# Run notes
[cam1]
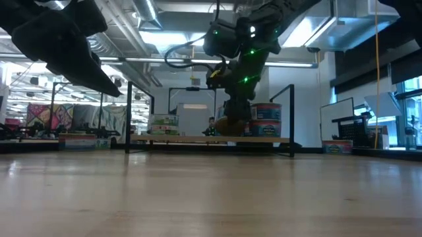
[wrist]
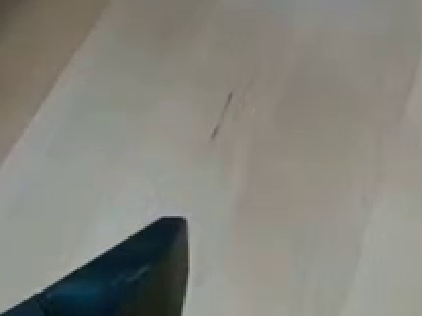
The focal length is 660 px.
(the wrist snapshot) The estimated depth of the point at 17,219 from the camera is 248mm.
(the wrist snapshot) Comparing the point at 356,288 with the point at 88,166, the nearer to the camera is the point at 356,288.
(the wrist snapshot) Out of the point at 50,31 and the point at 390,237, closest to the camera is the point at 390,237.
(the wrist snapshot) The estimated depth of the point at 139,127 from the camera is 261mm.
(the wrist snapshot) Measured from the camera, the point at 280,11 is 281mm away.
